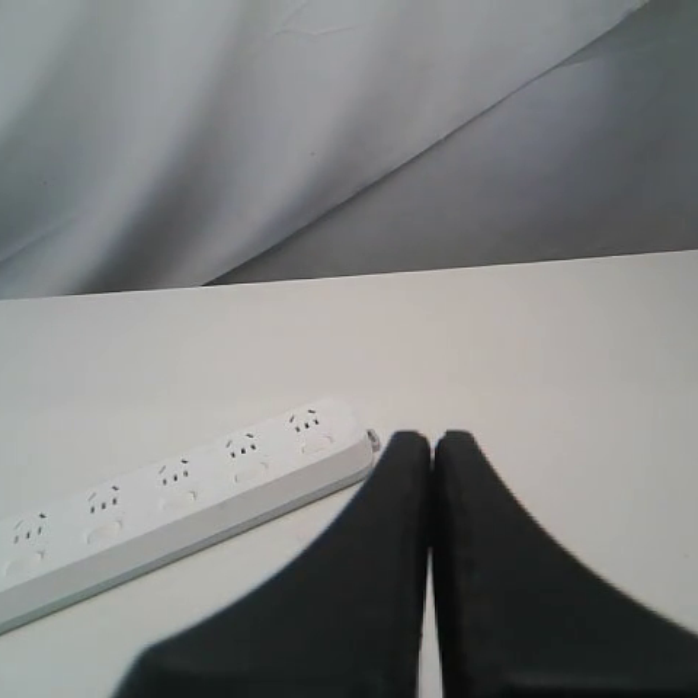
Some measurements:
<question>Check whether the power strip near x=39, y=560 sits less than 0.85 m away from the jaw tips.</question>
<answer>yes</answer>
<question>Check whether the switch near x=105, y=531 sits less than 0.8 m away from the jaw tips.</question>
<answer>yes</answer>
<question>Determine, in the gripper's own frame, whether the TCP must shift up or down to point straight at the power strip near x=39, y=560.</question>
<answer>down</answer>
